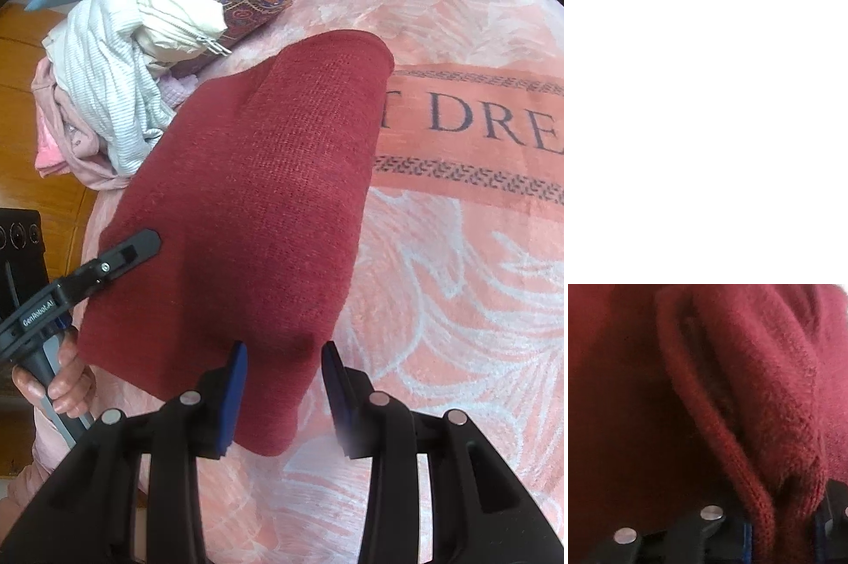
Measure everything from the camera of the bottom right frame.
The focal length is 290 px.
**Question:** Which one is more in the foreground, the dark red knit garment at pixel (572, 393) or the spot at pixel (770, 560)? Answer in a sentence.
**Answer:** The spot at pixel (770, 560) is nearer.

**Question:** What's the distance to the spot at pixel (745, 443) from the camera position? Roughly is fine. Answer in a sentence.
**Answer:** It's roughly 10 centimetres from the lens.

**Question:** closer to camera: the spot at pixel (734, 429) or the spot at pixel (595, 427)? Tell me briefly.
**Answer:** The spot at pixel (734, 429).

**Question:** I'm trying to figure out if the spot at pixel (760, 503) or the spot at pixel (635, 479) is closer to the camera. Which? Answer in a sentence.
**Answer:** The spot at pixel (760, 503) is nearer.

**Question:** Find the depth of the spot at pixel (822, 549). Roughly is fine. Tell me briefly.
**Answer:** Depth: 7 centimetres.

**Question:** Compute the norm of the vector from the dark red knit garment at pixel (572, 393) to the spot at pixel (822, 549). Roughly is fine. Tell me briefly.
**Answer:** Close to 14 centimetres.

